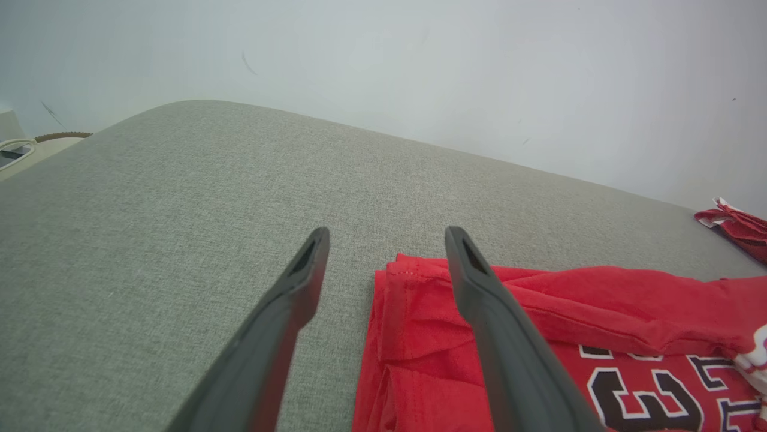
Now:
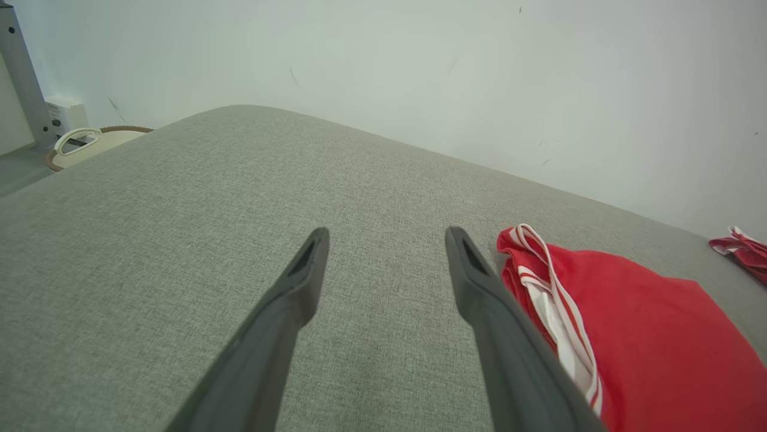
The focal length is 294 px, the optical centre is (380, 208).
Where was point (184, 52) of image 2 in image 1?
[119, 43]
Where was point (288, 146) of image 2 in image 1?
[239, 148]
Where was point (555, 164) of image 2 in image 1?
[535, 143]
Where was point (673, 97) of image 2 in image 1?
[652, 66]
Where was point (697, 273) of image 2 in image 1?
[690, 253]
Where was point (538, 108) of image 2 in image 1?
[516, 85]
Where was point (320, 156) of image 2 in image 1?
[277, 158]
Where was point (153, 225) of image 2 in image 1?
[64, 270]
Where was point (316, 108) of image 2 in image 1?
[276, 98]
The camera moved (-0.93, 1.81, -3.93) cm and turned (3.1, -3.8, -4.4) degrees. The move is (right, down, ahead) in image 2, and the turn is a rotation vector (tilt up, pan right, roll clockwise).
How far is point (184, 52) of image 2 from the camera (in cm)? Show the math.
In image 1: (119, 43)
Lens distortion: too large to triangulate
Depth by eye ≈ 58.1 cm
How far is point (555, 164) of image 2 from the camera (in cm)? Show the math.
In image 1: (535, 143)
Lens distortion: small
Without the rotation = (535, 143) rotated by (-3.1, 3.8, 4.4) degrees = (563, 170)
Shift in x = 563 - 555 = 8 px, too small to triangulate
Depth by eye ≈ 60.6 cm
